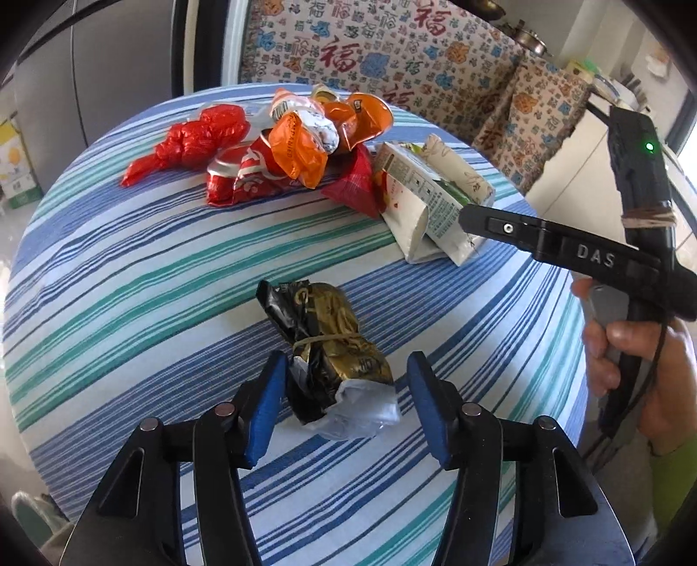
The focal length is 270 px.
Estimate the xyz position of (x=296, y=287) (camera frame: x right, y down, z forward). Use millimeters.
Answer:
(-24, -1, 131)

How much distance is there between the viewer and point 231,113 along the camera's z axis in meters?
0.17

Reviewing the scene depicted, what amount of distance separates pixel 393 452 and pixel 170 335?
13.6cm

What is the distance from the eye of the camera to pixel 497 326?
189 millimetres

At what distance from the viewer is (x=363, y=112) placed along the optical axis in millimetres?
195

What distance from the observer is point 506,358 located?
17.5 centimetres

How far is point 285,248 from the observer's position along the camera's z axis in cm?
17.5

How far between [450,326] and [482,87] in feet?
3.48

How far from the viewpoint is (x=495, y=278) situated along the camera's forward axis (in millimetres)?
218

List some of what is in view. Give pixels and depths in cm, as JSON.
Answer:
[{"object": "striped tablecloth", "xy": [131, 279], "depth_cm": 13.3}]

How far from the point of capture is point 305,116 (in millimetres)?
155

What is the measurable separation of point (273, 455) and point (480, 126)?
1253 millimetres

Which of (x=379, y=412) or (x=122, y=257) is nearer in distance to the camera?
(x=379, y=412)

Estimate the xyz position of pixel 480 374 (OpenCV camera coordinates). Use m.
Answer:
(0.092, 0.058, 0.161)

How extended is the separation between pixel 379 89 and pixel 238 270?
2.954ft

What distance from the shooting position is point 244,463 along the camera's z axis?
6.1 cm

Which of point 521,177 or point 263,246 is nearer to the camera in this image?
point 263,246
